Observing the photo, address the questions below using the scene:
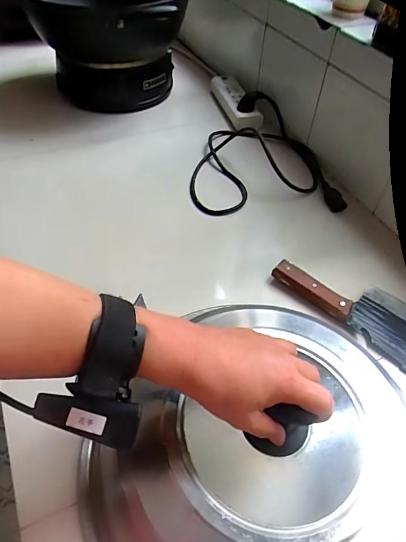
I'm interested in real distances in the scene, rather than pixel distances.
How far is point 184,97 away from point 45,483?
2.799 ft

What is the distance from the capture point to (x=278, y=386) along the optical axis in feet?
0.925

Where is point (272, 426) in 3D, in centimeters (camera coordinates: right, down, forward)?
(5.4, 12.0, 30.5)

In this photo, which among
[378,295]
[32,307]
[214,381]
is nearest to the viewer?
[32,307]

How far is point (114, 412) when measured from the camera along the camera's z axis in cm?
26.2

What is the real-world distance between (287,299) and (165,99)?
2.039 ft

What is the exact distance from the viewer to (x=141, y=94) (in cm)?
88.7

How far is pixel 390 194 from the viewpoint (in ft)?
2.133

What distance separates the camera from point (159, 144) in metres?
0.826

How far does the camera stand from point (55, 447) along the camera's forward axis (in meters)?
0.383

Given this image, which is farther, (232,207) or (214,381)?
(232,207)

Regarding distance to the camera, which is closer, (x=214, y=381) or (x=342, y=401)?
(x=214, y=381)

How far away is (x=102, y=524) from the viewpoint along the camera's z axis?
1.188 ft

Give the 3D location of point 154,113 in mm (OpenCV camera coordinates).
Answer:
(-111, -357, 898)

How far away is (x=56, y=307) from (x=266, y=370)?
0.495 feet

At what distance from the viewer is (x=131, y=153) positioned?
82.0 centimetres

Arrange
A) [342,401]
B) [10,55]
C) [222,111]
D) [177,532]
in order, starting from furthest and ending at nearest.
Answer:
[10,55]
[222,111]
[342,401]
[177,532]

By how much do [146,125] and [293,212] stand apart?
410mm

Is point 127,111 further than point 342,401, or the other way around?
point 127,111

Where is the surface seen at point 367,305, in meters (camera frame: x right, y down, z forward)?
(0.217, 0.046, 0.521)

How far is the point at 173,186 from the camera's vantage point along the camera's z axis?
82.1 centimetres

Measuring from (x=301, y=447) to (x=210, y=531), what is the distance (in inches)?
3.80
